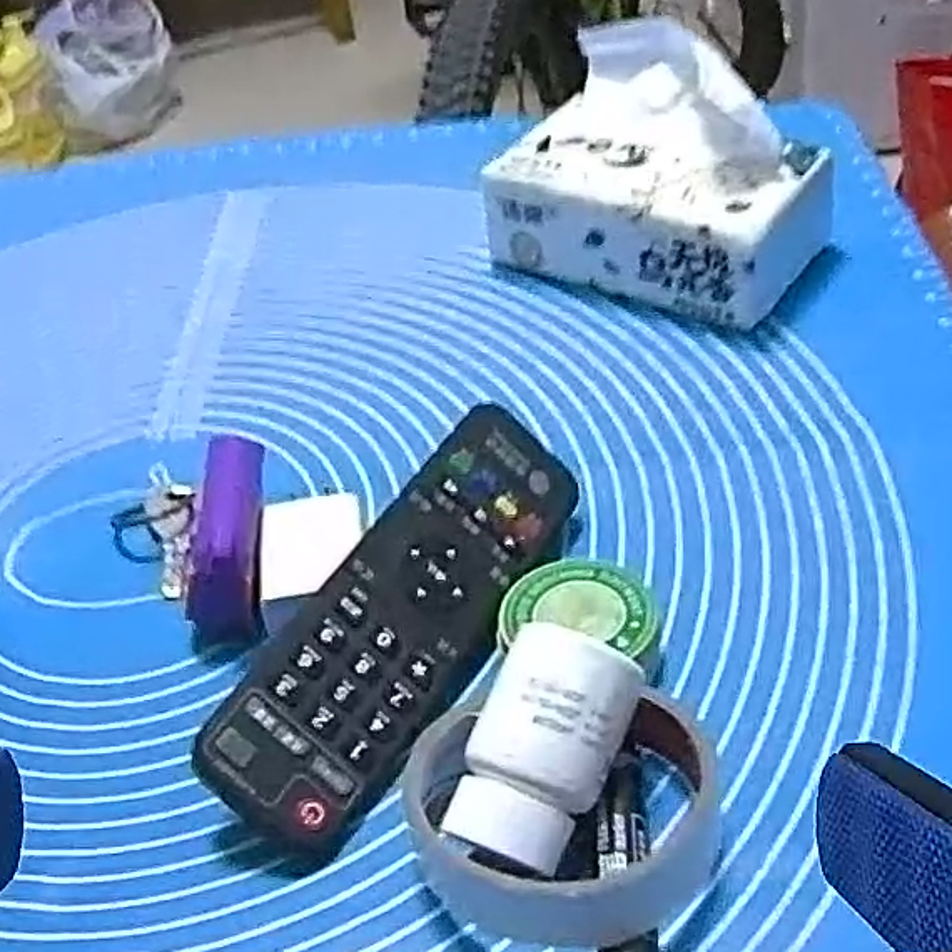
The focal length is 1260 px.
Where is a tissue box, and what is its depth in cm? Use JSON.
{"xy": [652, 232], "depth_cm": 50.5}
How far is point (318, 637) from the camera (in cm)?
36.0
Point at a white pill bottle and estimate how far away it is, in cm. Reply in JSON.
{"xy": [548, 734], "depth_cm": 31.2}
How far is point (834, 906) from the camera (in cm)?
30.7
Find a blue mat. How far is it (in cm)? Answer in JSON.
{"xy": [859, 466], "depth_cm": 44.0}
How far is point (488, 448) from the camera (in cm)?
41.7
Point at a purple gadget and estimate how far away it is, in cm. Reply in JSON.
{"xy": [227, 535], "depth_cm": 39.6}
